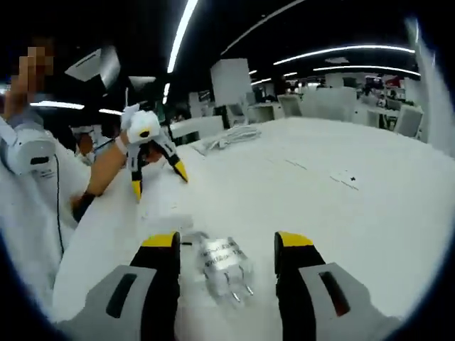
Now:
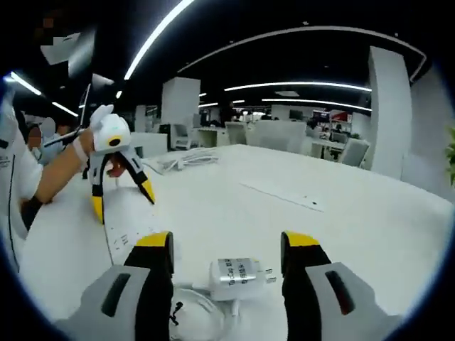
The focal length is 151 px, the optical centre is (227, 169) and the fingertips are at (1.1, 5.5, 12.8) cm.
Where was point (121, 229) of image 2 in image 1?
[153, 205]
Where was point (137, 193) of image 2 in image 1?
[173, 174]
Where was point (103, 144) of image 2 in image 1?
[135, 137]
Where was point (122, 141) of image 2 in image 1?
[151, 132]
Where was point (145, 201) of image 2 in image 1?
[180, 180]
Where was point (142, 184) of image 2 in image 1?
[175, 165]
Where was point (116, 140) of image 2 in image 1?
[145, 132]
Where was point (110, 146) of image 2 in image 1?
[142, 138]
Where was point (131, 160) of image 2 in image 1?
[165, 145]
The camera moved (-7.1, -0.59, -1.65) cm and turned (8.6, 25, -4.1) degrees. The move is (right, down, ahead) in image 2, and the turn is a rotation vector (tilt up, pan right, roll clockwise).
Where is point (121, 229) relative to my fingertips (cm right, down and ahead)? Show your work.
Same point in image 1: (153, 205)
Lens distortion: too large to triangulate
Depth: about 15.5 cm
Right of the camera: about -14.2 cm
Down from the camera: about 8.1 cm
From the fingertips = (right, down, depth) - fingertips = (-14.2, 8.1, 15.5) - (1.1, 5.5, 12.8) = (-15.3, 2.6, 2.7) cm
Would the fingertips close on that exact spot? no
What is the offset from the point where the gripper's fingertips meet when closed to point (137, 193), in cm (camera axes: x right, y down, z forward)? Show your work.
Same point in image 1: (173, 174)
Lens distortion: too large to triangulate
Depth: about 27.0 cm
Right of the camera: about -18.6 cm
Down from the camera: about 5.0 cm
From the fingertips = (right, down, depth) - fingertips = (-18.6, 5.0, 27.0) - (1.1, 5.5, 12.8) = (-19.7, -0.5, 14.2) cm
Would the fingertips close on that exact spot? no
